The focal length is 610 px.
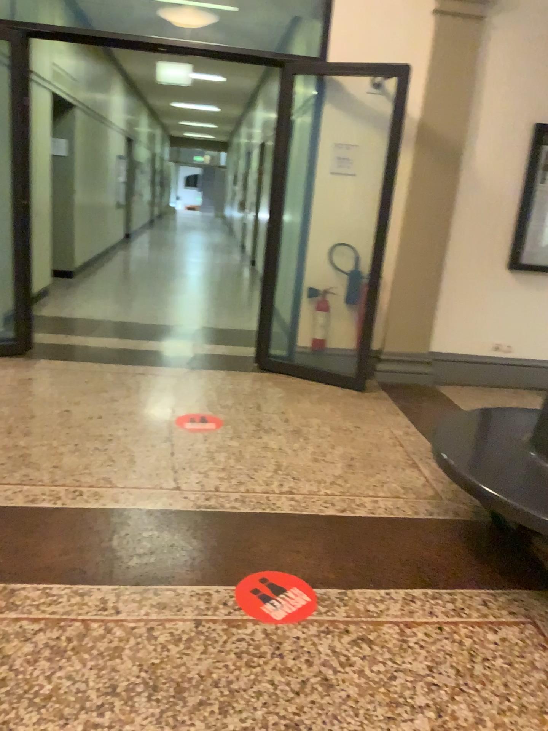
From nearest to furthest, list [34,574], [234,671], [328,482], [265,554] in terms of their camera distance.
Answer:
[234,671] < [34,574] < [265,554] < [328,482]

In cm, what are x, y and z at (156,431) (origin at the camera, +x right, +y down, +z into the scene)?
(-67, 43, 354)

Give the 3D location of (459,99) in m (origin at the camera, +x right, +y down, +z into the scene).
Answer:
(1.40, -1.94, 4.59)

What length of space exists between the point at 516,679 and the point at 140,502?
164 centimetres

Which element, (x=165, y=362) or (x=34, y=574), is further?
(x=165, y=362)

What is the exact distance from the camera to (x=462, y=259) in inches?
189

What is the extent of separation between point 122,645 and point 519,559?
5.44 feet

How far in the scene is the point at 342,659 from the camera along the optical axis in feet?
6.32

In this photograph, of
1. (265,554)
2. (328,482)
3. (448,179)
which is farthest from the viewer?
(448,179)

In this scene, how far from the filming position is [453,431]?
109 inches

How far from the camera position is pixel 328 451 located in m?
3.51

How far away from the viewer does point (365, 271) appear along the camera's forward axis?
4.87 m

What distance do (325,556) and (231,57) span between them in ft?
11.8

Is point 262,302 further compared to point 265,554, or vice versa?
point 262,302

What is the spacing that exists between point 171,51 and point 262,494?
130 inches

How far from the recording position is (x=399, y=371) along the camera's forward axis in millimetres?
4926

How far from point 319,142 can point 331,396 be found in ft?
6.30

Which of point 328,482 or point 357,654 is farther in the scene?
point 328,482

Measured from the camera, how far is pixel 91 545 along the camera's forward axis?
238 centimetres

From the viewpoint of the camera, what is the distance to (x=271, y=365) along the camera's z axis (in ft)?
16.3

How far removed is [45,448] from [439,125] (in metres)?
3.58

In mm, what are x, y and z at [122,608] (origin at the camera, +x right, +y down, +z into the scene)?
(-505, 843, 2049)

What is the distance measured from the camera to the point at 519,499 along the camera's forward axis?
2.15 meters
